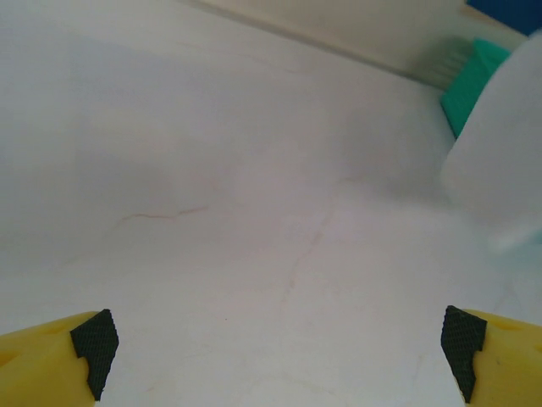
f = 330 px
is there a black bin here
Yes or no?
No
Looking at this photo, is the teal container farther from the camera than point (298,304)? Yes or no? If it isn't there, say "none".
Yes
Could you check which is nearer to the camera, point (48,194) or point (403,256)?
point (48,194)
